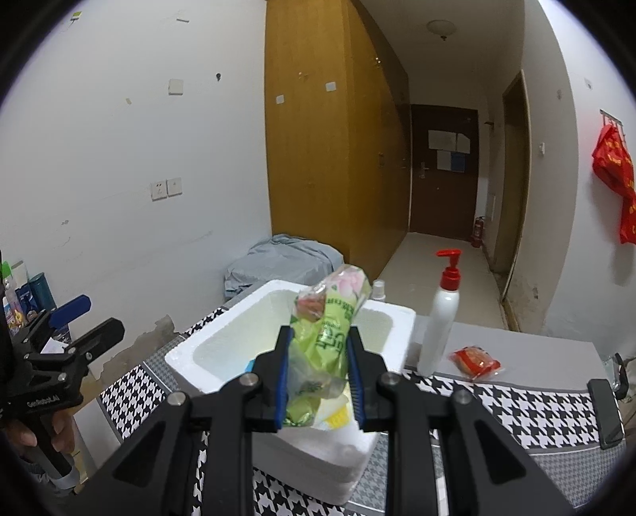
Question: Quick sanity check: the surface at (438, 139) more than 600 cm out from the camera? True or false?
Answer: false

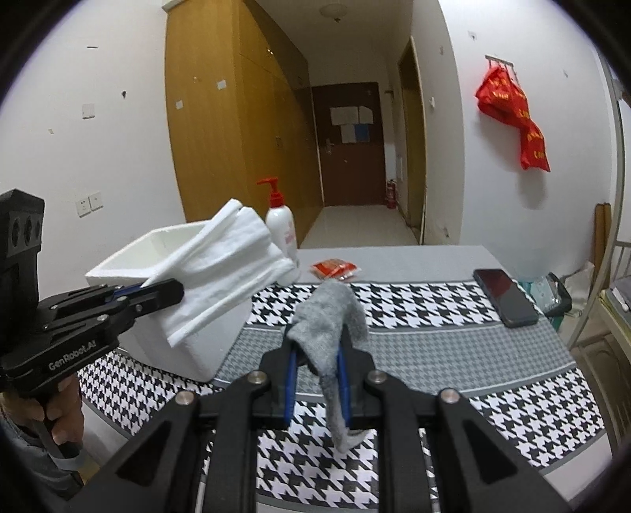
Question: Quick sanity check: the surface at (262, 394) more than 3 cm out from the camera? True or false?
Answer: true

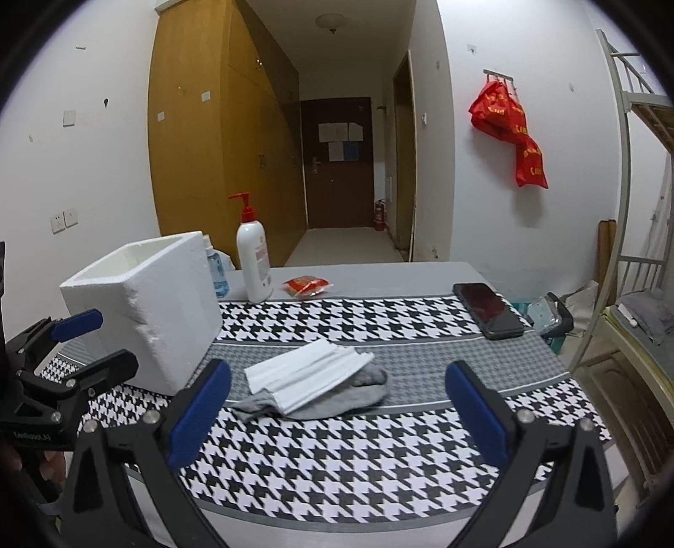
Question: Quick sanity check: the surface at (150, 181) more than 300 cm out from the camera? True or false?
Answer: false

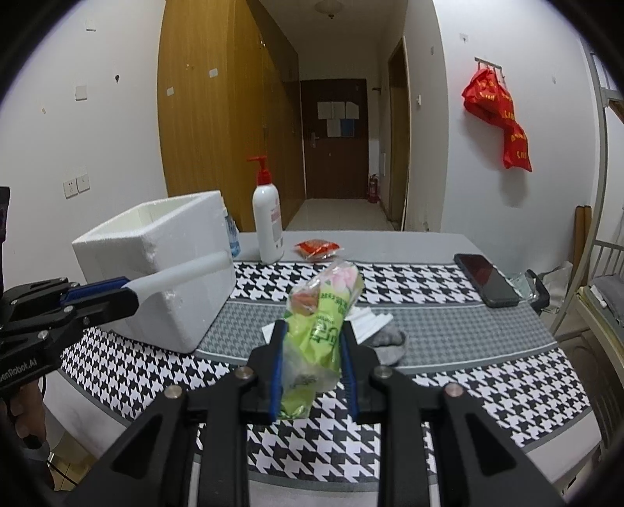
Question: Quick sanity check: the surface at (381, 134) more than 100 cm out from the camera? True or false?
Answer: true

